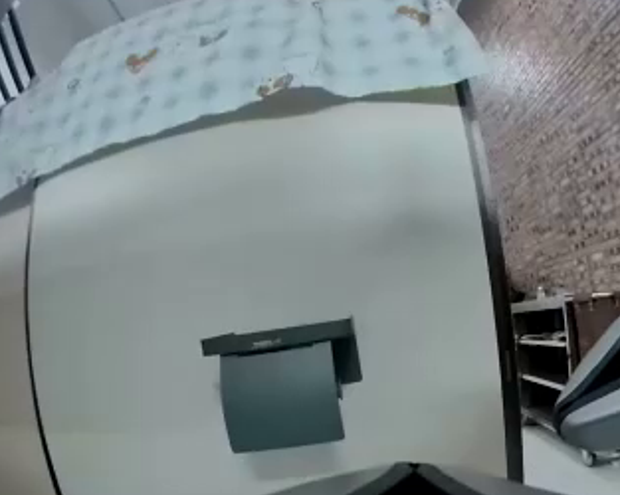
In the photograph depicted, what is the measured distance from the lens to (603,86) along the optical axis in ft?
4.602

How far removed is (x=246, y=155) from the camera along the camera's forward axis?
51.5 centimetres

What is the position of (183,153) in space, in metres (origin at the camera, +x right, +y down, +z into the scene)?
(-0.223, -0.165, 0.541)

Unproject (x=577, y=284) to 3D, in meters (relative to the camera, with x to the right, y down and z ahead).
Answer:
(2.078, 0.198, 1.733)

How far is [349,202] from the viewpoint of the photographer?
463mm

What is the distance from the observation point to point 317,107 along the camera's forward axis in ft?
1.694

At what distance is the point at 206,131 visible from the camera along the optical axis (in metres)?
0.544

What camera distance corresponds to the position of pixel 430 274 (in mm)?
414

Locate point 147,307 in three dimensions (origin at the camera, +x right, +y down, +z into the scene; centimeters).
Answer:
(-26.8, 8.7, 48.6)

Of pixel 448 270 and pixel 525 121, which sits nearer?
pixel 448 270

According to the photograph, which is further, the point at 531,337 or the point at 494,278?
the point at 531,337

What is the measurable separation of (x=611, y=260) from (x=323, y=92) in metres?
2.211

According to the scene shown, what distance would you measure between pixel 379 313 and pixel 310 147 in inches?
11.31

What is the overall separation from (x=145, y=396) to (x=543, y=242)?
296.0 cm

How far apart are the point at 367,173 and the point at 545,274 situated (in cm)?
264.2

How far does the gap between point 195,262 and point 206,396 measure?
205mm

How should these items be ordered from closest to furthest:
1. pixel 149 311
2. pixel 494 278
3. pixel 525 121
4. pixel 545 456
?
1. pixel 494 278
2. pixel 149 311
3. pixel 545 456
4. pixel 525 121

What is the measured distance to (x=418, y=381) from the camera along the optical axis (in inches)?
14.87

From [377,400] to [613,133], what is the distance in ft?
7.839

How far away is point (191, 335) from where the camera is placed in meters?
0.459

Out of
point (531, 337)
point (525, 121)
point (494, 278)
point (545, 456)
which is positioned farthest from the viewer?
point (525, 121)

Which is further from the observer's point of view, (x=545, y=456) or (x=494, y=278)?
(x=545, y=456)

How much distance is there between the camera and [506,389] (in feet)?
1.152
